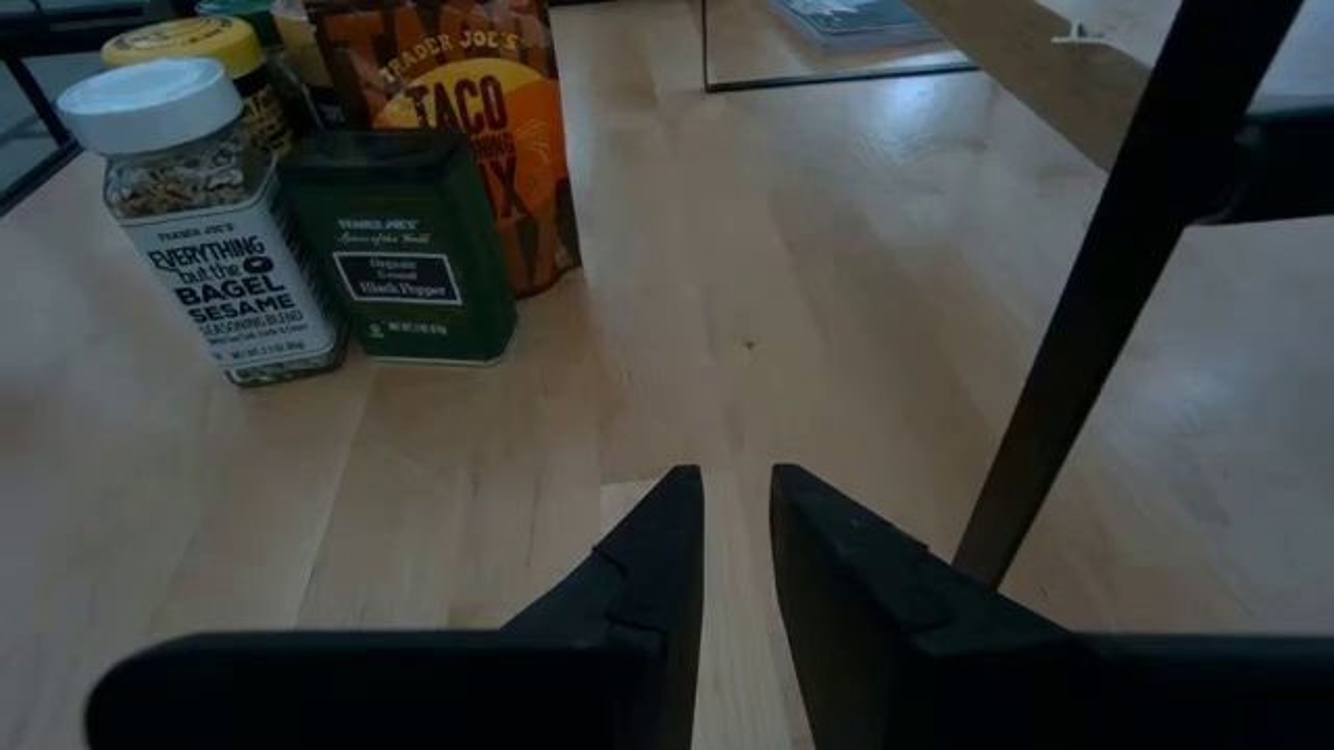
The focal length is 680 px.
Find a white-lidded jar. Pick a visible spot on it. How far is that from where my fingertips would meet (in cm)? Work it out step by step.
Where the fingertips would meet: pixel (737, 493), depth ≈ 10.9 cm
White-lidded jar: pixel (151, 113), depth ≈ 19.0 cm
Ahead = object depth - fingertip depth = 19.0 - 10.9 = 8.1 cm
Right of the fingertips ≈ -15.9 cm
Down from the fingertips ≈ -9.4 cm
Straight-line distance = sqrt(ahead^2 + right^2 + down^2) = sqrt(8.1^2 + (-15.9)^2 + (-9.4)^2) = 20.2 cm
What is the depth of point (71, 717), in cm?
17.4
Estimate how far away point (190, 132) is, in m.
0.20
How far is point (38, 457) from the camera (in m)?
0.24
